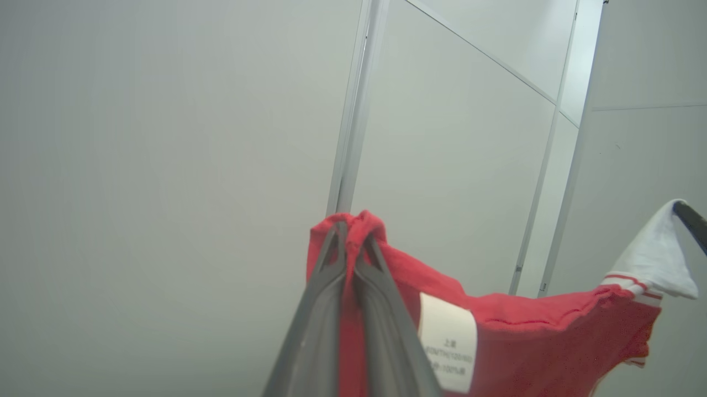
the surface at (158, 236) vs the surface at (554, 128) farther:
The surface at (554, 128).
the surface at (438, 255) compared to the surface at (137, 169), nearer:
The surface at (137, 169).
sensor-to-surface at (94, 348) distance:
45.9 cm.
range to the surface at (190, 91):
48.3 cm.
